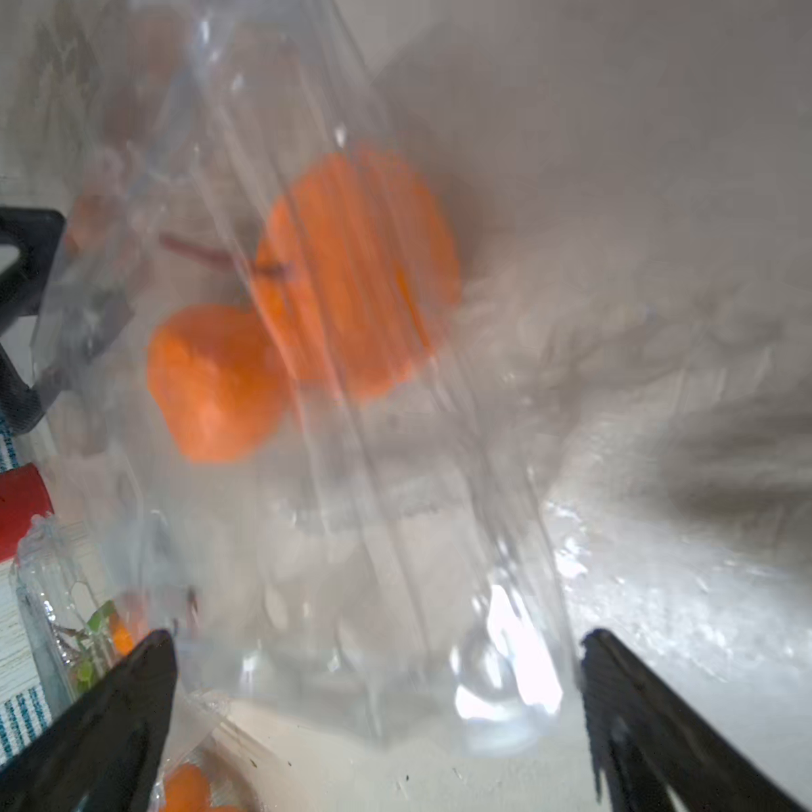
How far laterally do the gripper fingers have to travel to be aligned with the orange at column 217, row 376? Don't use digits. Left: five centimetres
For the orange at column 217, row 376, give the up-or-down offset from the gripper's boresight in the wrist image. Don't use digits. Up: three centimetres
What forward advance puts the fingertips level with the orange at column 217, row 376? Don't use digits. Six centimetres
